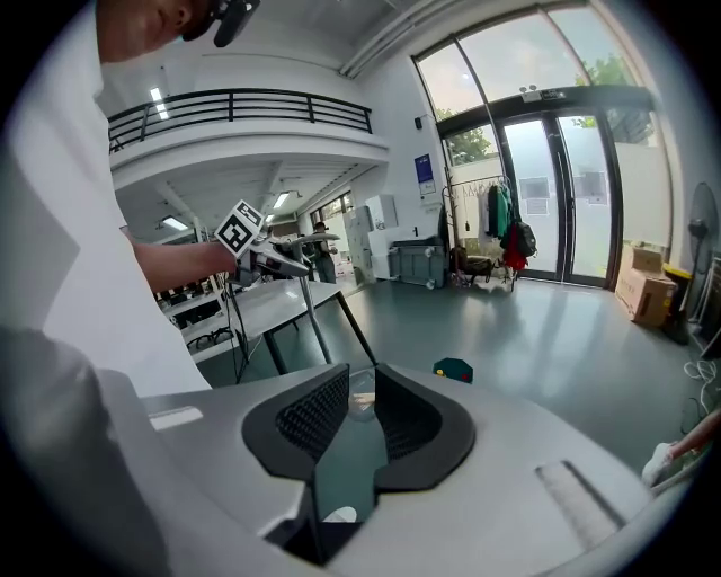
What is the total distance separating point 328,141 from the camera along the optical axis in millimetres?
2077

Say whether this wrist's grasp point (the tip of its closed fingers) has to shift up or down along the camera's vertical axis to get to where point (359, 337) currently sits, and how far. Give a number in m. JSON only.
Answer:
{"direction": "down", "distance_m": 0.339}

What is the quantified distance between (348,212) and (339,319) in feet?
8.335

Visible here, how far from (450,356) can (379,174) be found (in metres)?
3.424

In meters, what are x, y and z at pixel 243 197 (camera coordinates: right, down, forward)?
(-2.711, -1.973, 3.255)

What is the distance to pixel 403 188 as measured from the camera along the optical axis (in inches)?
111.45

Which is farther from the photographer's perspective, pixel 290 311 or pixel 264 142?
pixel 264 142

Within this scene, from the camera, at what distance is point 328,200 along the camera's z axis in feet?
15.346

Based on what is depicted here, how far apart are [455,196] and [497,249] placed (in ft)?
3.465

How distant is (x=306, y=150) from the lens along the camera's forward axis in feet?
6.317

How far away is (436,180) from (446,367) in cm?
265.7

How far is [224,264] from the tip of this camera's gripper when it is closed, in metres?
0.317

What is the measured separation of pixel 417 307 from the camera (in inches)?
81.51

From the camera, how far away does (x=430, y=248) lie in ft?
7.743

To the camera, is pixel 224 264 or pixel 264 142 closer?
pixel 224 264

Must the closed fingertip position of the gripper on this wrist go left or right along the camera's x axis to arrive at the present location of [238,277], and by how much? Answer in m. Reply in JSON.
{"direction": "left", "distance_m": 0.232}

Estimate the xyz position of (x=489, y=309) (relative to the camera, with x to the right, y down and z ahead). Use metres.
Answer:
(1.428, 0.296, 1.616)

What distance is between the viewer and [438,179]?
2.282 m

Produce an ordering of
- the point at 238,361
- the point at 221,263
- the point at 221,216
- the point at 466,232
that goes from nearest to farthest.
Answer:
the point at 221,263, the point at 238,361, the point at 466,232, the point at 221,216

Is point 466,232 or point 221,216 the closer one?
point 466,232

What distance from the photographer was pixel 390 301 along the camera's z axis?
2.390 meters

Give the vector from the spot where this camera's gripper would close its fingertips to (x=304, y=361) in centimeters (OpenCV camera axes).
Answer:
(-51.1, 67.3, 134.4)

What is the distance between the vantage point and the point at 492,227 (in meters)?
1.743

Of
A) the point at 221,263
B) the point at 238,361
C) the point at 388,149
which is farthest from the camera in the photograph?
the point at 388,149

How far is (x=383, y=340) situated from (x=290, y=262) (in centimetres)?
142.5

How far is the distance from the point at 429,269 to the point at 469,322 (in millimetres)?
1182

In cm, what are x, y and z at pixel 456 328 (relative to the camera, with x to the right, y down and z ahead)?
(92.1, 43.9, 147.8)
